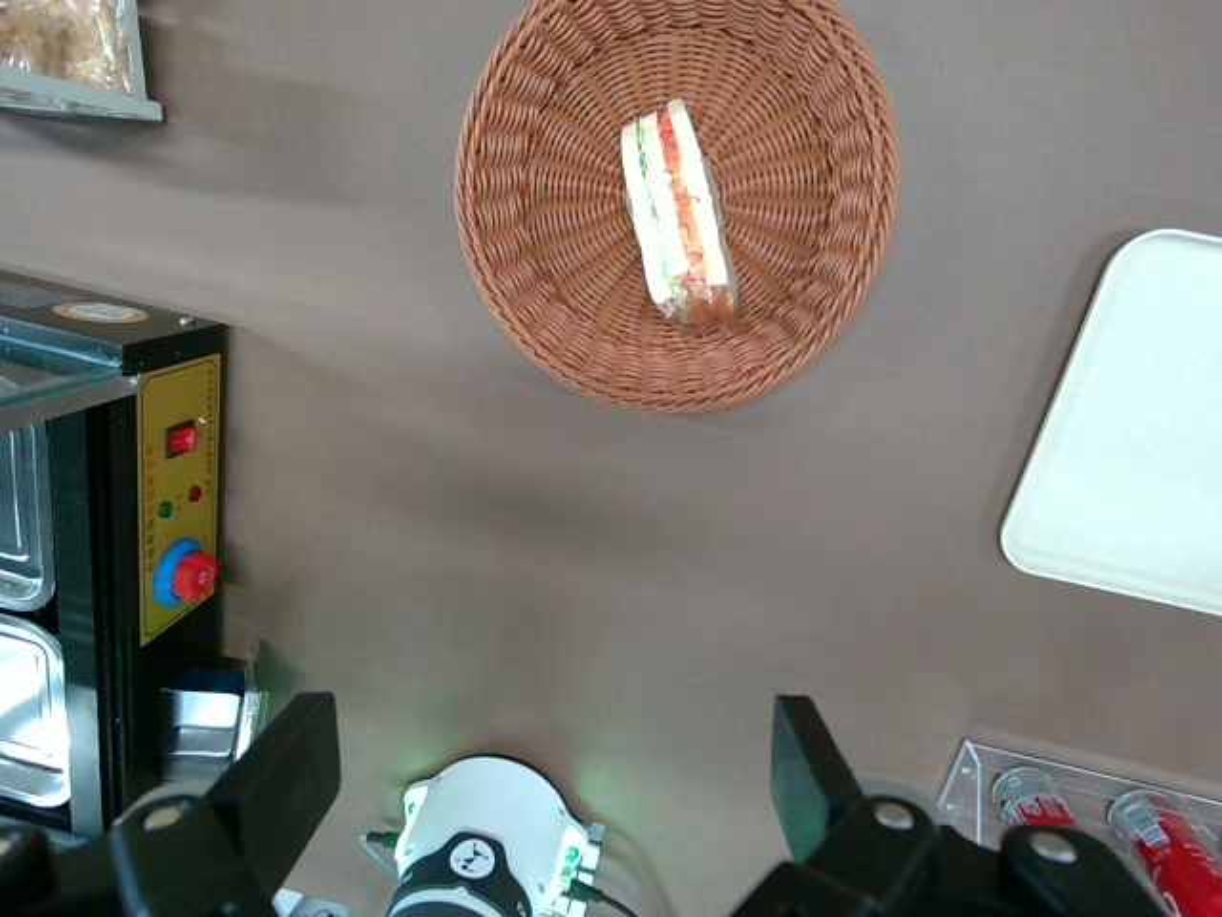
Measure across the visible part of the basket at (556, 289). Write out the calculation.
True span: about 29.4 cm
Opposite edges: (455, 207), (896, 207)
Apparent span = 896 - 455 = 441 px
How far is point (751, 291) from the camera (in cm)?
54.2
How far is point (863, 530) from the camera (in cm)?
59.9
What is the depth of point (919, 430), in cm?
56.8
